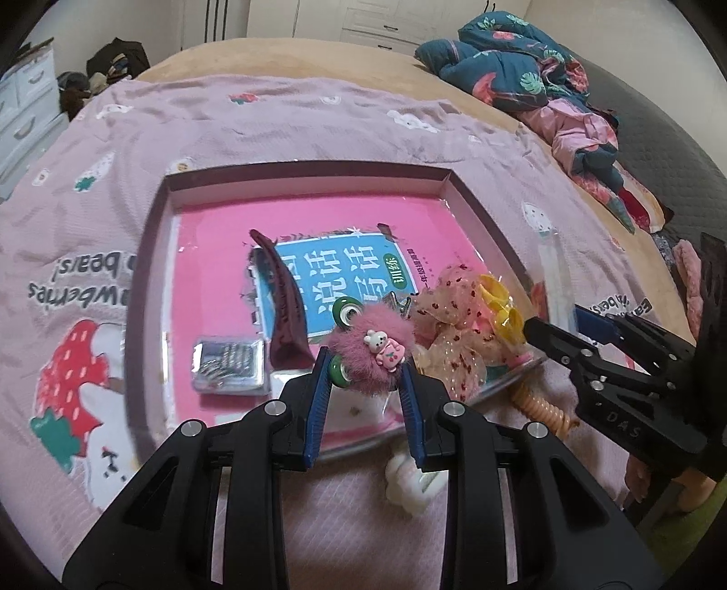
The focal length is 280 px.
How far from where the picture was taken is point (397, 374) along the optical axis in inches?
4.10

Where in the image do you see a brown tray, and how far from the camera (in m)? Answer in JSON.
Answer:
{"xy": [150, 254], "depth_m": 0.159}

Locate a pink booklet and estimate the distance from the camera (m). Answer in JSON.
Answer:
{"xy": [346, 272], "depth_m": 0.214}

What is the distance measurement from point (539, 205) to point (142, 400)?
0.501m

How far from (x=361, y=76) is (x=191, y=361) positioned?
777 mm

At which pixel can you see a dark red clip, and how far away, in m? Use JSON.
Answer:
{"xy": [284, 313], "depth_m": 0.157}

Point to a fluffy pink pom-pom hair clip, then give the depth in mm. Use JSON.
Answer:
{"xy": [370, 350], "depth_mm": 104}

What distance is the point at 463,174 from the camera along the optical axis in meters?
0.349

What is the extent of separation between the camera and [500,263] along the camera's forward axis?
251 mm

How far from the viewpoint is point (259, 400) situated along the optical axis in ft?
0.490

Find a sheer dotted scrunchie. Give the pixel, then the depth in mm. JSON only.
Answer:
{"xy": [455, 331], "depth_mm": 181}

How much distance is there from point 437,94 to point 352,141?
1.897ft

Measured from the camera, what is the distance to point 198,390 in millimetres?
131

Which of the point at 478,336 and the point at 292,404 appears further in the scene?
the point at 478,336

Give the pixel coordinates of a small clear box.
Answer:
[230,368]

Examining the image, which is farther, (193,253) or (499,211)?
(499,211)

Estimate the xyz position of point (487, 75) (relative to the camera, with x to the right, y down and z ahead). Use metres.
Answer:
(0.474, -0.817, 0.753)

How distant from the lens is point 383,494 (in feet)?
0.439

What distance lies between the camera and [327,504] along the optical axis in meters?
0.123

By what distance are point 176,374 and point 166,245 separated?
10.9cm

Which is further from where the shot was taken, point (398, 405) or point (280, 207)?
point (280, 207)

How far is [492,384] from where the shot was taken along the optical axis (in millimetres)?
161

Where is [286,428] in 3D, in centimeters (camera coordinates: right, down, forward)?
(-2.2, 4.0, 7.1)
